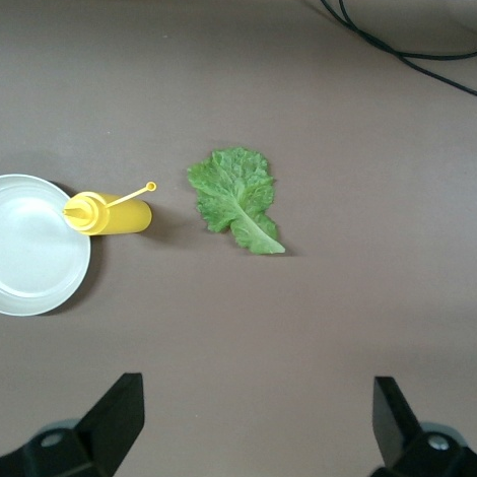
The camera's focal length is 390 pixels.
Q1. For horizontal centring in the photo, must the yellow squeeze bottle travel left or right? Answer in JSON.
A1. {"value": "right"}

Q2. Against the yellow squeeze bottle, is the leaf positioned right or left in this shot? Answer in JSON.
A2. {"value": "right"}

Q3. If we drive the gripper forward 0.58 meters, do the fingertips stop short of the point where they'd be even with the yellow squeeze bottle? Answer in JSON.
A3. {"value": false}

